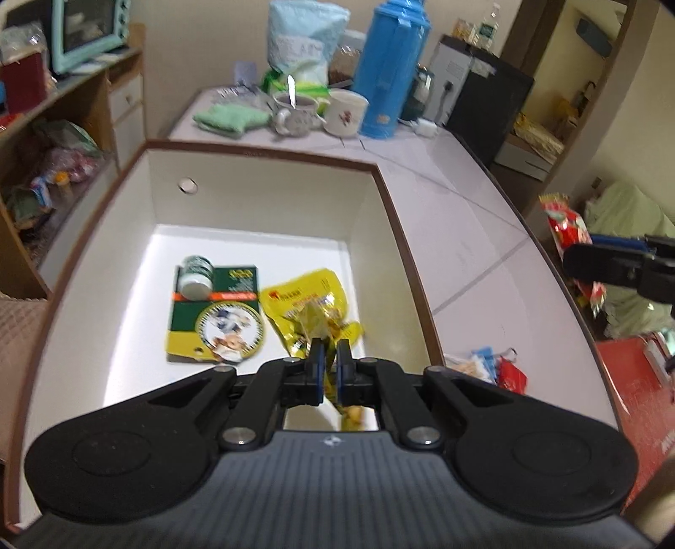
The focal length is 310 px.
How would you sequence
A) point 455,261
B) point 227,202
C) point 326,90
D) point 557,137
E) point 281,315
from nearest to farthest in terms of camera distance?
point 281,315 → point 227,202 → point 455,261 → point 326,90 → point 557,137

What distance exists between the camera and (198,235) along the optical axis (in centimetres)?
34.1

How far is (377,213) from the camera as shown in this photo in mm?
295

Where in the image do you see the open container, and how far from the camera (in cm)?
(281, 190), 32.3 cm

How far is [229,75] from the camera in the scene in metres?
1.041

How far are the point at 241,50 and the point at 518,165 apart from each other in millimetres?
3102

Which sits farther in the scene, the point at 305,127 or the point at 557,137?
the point at 557,137

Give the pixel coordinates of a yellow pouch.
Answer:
[304,296]

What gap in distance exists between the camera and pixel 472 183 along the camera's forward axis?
63.0 cm

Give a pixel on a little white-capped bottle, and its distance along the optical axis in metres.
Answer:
(195,277), 0.272 metres

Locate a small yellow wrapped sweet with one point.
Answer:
[314,321]

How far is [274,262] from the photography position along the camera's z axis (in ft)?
1.129

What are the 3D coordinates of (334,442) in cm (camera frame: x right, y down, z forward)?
(0.1, 3.7, 6.0)

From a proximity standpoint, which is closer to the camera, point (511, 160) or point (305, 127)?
point (305, 127)

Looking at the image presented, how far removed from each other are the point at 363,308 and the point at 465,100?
95.4cm

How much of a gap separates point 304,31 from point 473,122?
0.690 meters

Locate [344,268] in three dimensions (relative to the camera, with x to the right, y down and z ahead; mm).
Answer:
(15, -1, 363)

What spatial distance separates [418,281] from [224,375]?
155mm

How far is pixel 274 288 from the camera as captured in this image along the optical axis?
1.039 feet

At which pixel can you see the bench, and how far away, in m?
(485,237), 0.500 m

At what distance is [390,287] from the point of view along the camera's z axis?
256 millimetres

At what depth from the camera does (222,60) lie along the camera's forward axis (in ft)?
3.235
